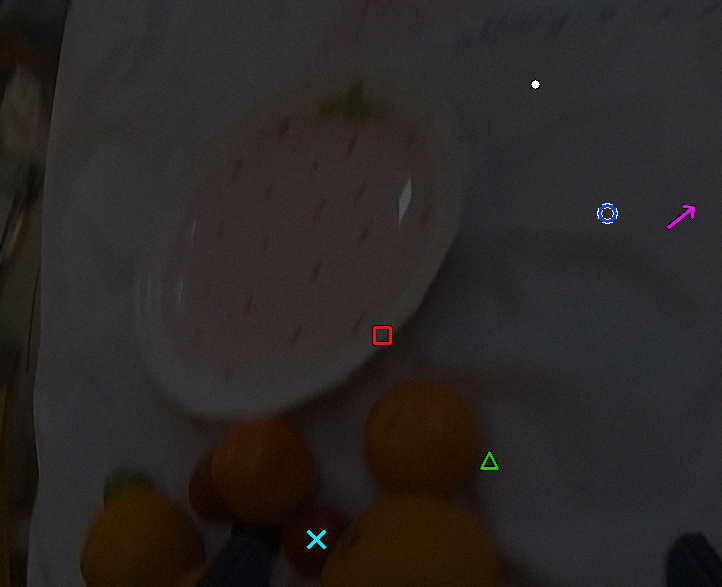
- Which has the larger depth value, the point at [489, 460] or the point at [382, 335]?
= point at [382, 335]
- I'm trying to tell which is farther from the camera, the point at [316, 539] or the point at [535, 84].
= point at [535, 84]
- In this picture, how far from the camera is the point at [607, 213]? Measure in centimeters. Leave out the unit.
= 18.9
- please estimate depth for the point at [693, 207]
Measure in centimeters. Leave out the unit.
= 17.1
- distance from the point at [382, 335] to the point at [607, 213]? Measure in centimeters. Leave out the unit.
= 10.1
